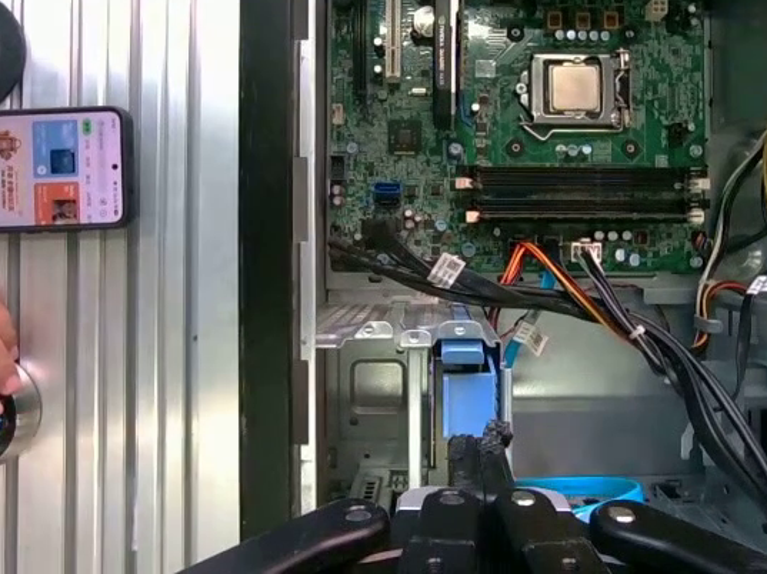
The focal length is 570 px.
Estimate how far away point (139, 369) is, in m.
0.377
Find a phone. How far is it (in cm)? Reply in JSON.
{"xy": [57, 160], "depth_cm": 36.2}
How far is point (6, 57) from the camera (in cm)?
36.9
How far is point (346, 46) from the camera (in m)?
0.362
